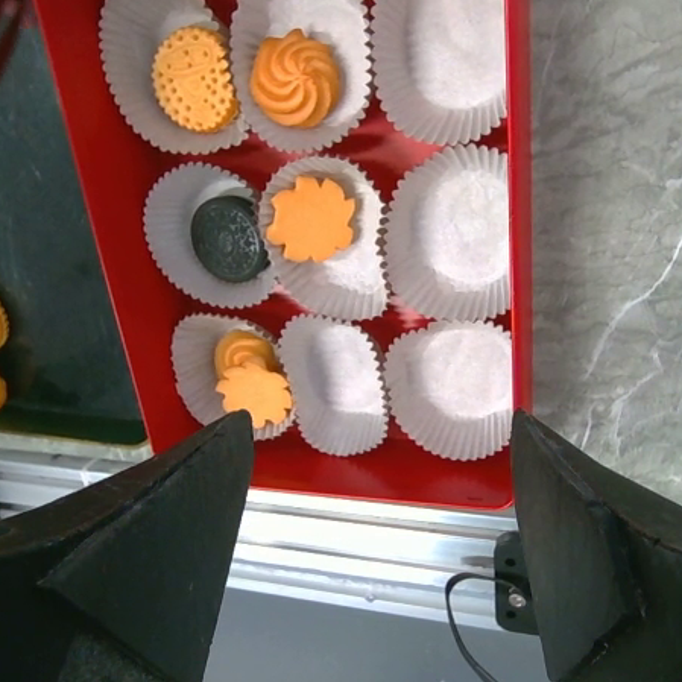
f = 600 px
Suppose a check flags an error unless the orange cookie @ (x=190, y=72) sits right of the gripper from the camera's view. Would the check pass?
no
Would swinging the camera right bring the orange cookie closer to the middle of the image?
no
